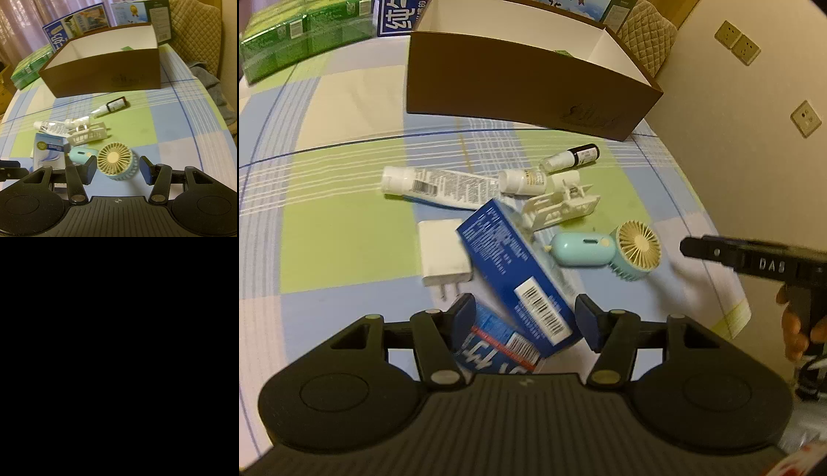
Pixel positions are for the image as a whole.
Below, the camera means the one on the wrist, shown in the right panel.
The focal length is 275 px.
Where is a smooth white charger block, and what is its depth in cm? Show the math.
Pixel: (443, 253)
Edges: (442, 219), (448, 284)
Size in pixels = sqrt((448 - 442)^2 + (284 - 219)^2) = 65 px
Real size: about 5.6 cm
Distance = focal length * real size / size in pixels = 275 * 5.6 / 65 = 23.7 cm
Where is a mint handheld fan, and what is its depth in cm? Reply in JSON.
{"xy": [606, 249], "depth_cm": 27.0}
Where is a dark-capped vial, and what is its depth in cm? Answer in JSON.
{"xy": [572, 158], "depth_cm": 33.4}
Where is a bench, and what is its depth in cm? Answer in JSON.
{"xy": [350, 234], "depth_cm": 22.2}
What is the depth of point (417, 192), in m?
0.246
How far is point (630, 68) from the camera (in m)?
0.388
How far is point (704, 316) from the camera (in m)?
0.308
